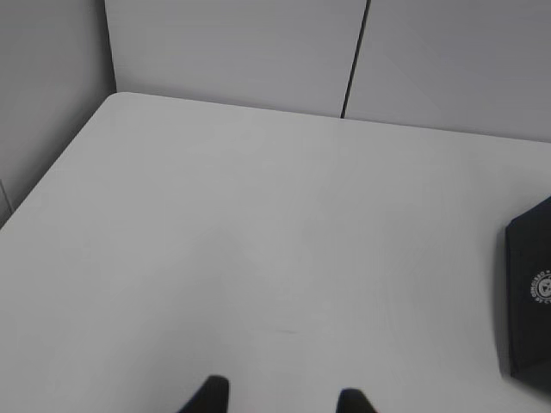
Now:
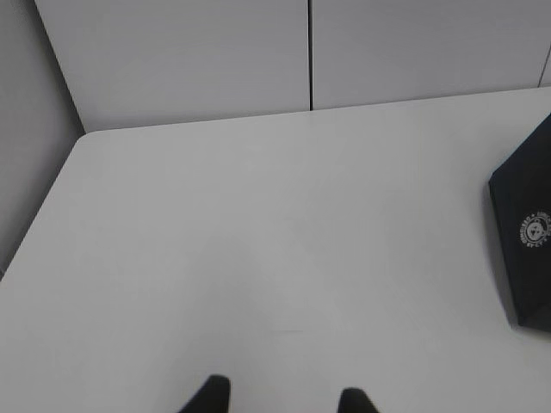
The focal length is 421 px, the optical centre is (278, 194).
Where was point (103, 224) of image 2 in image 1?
[118, 184]
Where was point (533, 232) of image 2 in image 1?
[544, 288]
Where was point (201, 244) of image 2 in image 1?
[210, 226]
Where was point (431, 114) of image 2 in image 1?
[461, 148]
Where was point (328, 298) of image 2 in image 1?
[327, 307]
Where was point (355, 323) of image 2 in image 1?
[349, 338]
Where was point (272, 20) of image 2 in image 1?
[326, 21]
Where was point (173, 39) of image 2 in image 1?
[224, 17]
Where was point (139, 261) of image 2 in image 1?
[147, 229]
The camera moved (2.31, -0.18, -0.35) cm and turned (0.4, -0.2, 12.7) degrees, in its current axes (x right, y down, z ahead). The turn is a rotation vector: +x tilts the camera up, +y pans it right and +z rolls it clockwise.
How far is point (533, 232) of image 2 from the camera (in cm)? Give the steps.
In image 1: (544, 288)
Lens distortion: small
Corrected for the turn = (544, 288) rotated by (-0.4, 0.2, -12.7) degrees = (561, 230)
Shift in x = 561 - 533 = 28 px
Pixels from centre = 561 - 278 = 283 px
Depth = (focal length × move right - pixels from centre × move ahead) / shift = (421 × 2.31 - 283 × (-0.35)) / 28 = (972.51 - (-99.05)) / 28 = 1071.56 / 28 = 38.3 cm
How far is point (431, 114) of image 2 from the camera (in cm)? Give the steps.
In image 1: (461, 148)
Lens distortion: small
Corrected for the turn = (461, 148) rotated by (-0.4, 0.2, -12.7) degrees = (448, 112)
Shift in x = 448 - 431 = 17 px
Pixels from centre = 448 - 278 = 170 px
Depth = (focal length × move right - pixels from centre × move ahead) / shift = (421 × 2.31 - 170 × (-0.35)) / 17 = (972.51 - (-59.5)) / 17 = 1032.01 / 17 = 60.7 cm
